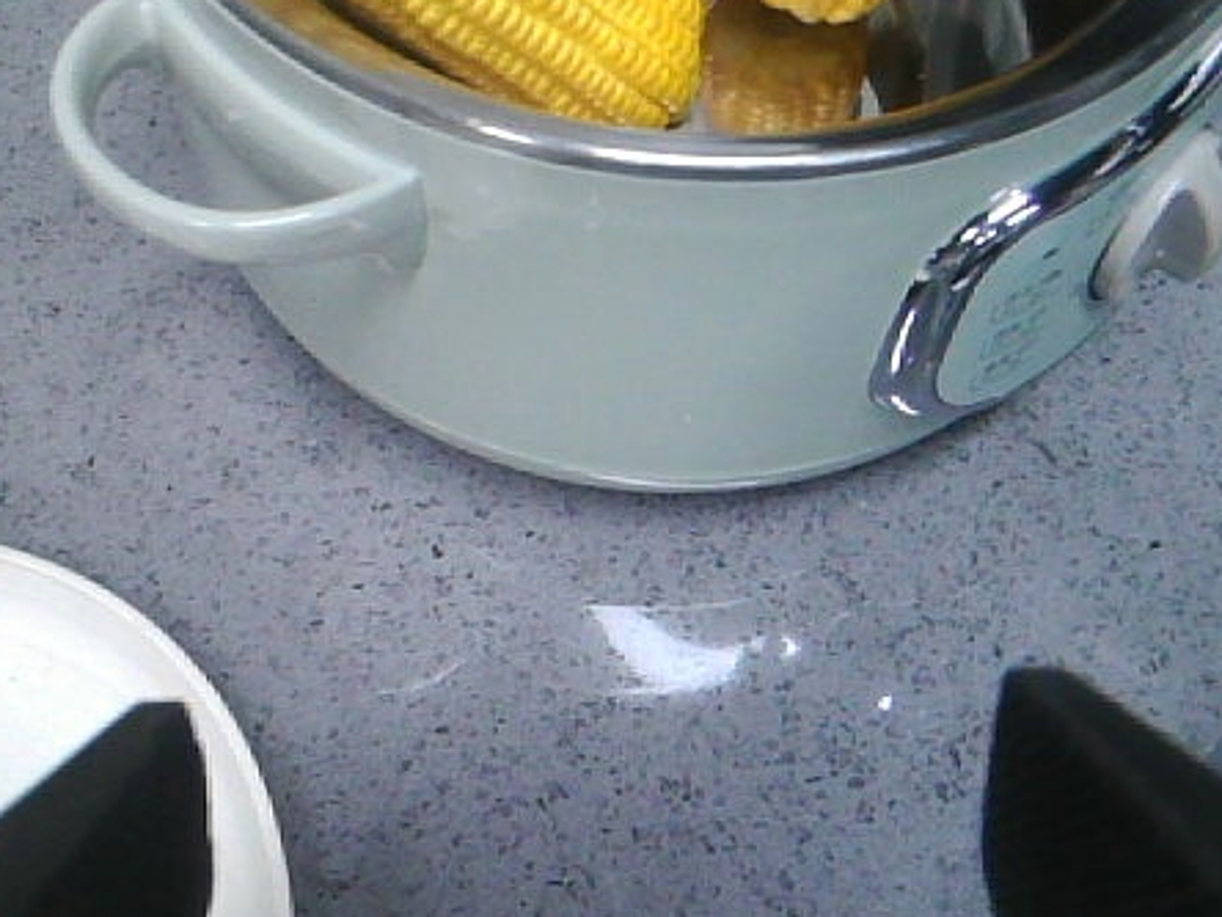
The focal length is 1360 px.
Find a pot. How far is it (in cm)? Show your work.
Position in the image: (689, 309)
Opposite edges: (82, 174), (1216, 152)
Size in pixels = sqrt((1216 - 82)^2 + (174 - 152)^2) = 1134 px
Physical size ≈ 21.3 cm
Distance from the camera = focal length * physical size / size in pixels = 1360 * 21.3 / 1134 = 25.5 cm
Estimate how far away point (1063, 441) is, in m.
0.36
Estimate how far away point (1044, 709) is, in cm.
10.8
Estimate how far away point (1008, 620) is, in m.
0.33
